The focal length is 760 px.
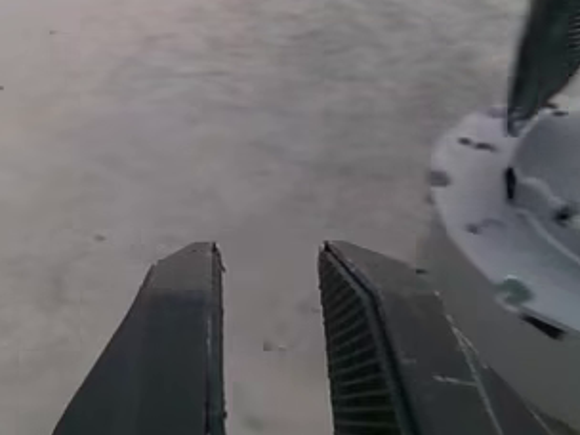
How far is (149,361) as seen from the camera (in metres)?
0.070

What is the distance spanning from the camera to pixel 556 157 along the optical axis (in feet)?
0.564

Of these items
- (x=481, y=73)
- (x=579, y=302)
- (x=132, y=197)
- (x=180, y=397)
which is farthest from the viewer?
(x=481, y=73)

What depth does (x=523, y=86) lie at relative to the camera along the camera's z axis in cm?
17.5

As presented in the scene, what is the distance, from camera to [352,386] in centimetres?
7.8

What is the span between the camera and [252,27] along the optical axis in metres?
0.282

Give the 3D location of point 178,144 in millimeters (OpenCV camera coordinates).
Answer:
(-32, -21, 216)

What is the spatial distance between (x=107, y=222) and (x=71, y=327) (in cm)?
3.5

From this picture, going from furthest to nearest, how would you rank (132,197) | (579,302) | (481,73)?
1. (481,73)
2. (132,197)
3. (579,302)

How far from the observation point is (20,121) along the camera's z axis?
0.719 feet

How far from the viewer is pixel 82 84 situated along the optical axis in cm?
23.9

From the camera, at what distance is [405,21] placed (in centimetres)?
29.6

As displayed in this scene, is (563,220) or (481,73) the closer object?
(563,220)

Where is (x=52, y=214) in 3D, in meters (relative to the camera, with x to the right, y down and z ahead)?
(-0.060, -0.001, 0.186)

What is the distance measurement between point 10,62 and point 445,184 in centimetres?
15.4

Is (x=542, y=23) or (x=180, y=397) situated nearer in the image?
(x=180, y=397)

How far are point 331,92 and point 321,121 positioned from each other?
0.019 m

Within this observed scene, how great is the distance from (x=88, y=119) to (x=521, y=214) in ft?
0.415

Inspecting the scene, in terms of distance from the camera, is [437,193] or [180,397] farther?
[437,193]

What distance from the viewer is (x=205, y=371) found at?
69 mm

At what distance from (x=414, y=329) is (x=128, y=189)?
0.442 feet

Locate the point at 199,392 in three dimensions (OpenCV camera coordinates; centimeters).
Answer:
(-0.8, 1.5, 6.7)
